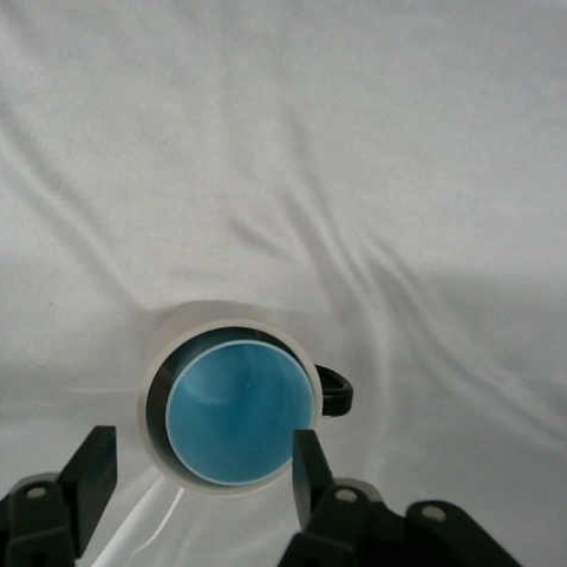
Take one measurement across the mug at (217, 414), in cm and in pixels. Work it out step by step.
Actual span ≈ 9.3 cm
Endpoints: (169, 476), (283, 331)
Span in the image = √((283 - 169)² + (476 - 331)²) = 184 px
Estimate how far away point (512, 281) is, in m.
0.348
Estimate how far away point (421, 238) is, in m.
0.330
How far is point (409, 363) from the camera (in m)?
0.341
